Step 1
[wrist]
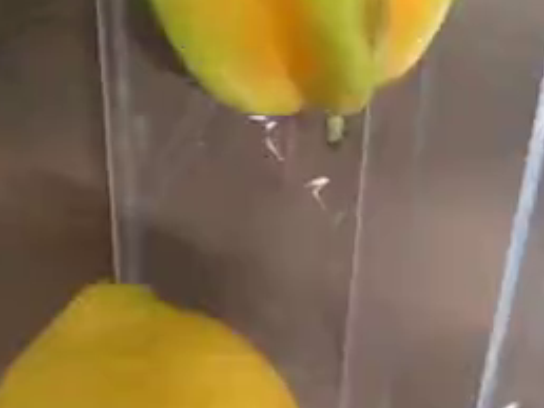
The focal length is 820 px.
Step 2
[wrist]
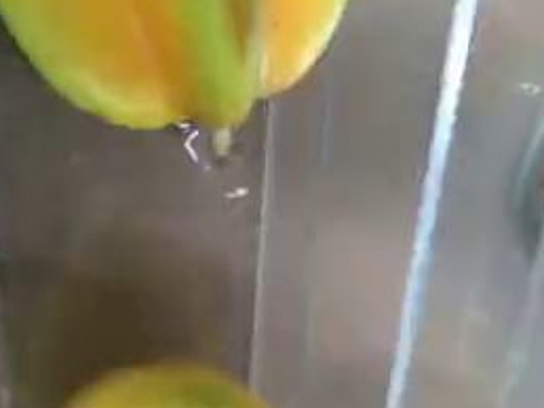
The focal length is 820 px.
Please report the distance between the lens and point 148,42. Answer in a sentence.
The range from the camera to point 148,42 is 139 mm.
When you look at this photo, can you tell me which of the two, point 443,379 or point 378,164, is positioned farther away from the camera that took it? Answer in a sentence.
Of point 443,379 and point 378,164, the one with the larger depth is point 443,379.
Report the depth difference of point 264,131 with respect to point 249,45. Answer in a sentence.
The offset in depth of point 264,131 relative to point 249,45 is 76 mm.
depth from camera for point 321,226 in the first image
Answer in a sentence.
The distance between the lens and point 321,226 in the first image is 245 mm.
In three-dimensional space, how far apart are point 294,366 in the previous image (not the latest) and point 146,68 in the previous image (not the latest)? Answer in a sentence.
In the real scene, point 294,366 in the previous image (not the latest) and point 146,68 in the previous image (not the latest) are separated by 110 mm, point to point.
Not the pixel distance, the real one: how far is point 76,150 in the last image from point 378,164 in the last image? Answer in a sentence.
The distance from point 76,150 in the last image to point 378,164 in the last image is 82 mm.
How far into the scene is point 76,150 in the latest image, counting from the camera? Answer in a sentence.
The z-distance from the camera to point 76,150 in the latest image is 194 mm.
